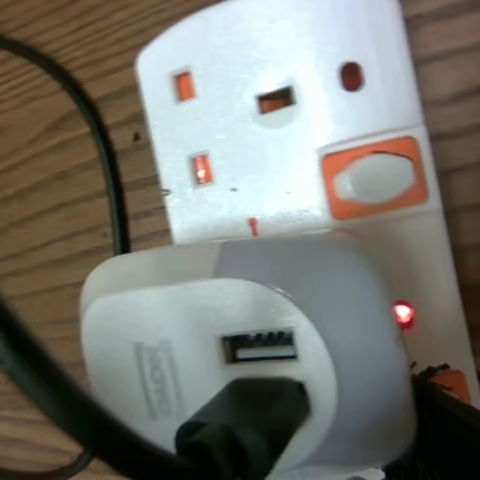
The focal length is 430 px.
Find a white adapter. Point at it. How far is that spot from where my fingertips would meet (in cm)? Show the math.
Where the fingertips would meet: at (180, 397), depth ≈ 9.5 cm
White adapter: at (207, 314), depth ≈ 8.0 cm
Forward = object depth - fingertip depth = 8.0 - 9.5 = -1.5 cm
Right of the fingertips ≈ 0.5 cm
Down from the fingertips ≈ -2.1 cm
Total distance = sqrt(forward^2 + right^2 + down^2) = sqrt((-1.5)^2 + 0.5^2 + (-2.1)^2) = 2.6 cm
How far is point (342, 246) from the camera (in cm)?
7.8
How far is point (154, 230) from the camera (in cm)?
15.0
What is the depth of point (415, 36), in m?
0.111
